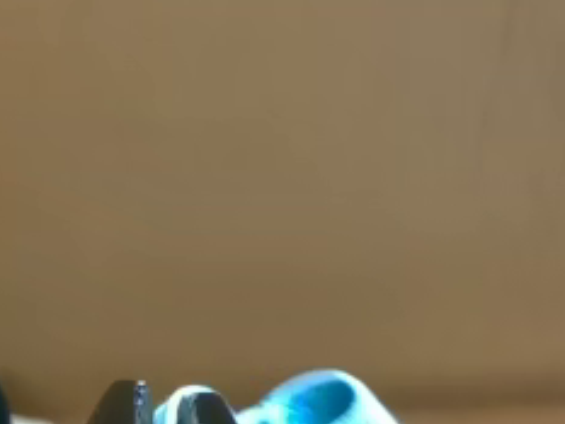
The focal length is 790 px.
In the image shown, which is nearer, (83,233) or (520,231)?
(83,233)

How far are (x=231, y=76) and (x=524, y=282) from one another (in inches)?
13.73

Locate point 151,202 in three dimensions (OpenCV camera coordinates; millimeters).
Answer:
(-109, -8, 644)

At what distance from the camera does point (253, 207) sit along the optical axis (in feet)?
2.16

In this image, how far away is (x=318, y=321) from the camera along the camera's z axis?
75.9 centimetres

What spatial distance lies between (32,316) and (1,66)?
0.27m

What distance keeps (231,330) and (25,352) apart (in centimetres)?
20.1

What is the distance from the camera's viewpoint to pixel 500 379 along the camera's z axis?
84.3 centimetres

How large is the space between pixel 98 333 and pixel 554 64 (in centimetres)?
45.7

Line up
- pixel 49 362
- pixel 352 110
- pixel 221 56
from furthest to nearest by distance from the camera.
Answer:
pixel 49 362 > pixel 352 110 > pixel 221 56

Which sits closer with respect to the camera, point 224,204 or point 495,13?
point 495,13

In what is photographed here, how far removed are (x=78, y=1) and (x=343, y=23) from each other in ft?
0.61

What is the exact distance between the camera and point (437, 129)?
24.66 inches

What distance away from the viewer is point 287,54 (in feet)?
1.85

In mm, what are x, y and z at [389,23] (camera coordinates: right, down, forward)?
(73, -133, 558)

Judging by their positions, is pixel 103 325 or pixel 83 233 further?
pixel 103 325

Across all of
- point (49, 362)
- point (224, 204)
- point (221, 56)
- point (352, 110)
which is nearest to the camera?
point (221, 56)

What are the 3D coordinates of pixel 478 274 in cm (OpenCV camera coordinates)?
(17.1, 5.4, 74.0)

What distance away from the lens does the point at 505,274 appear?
2.439 feet

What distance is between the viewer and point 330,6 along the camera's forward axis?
0.54 m

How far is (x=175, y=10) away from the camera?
532 millimetres

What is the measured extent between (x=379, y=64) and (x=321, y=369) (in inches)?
13.70

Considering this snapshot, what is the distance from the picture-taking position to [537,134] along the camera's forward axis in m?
0.64
